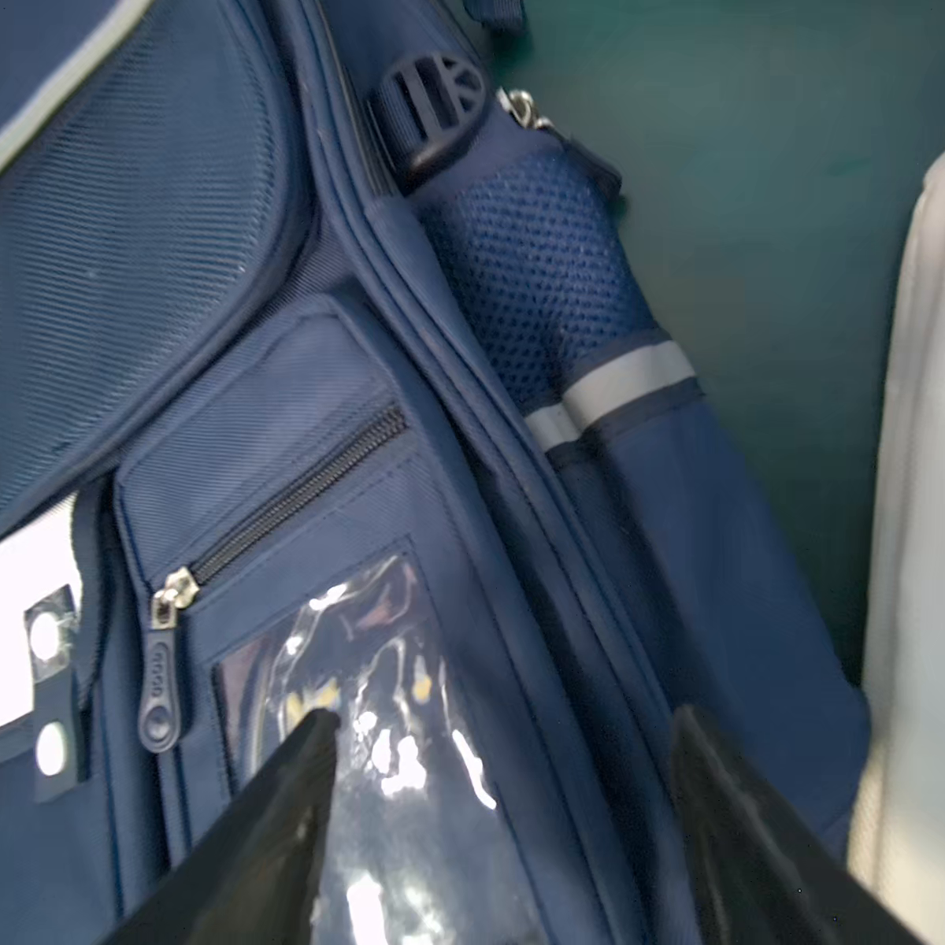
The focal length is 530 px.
| planar end effector move to the zipper teeth at 385,428 | 3 cm to the left, then 4 cm up. |
| the main zipper at 159,723 lateral offset from jaws | 9 cm to the left. |
| fingertip plane to the zipper teeth at 385,428 | 5 cm. |
| axial distance tip to the main zipper at 159,723 | 4 cm. |
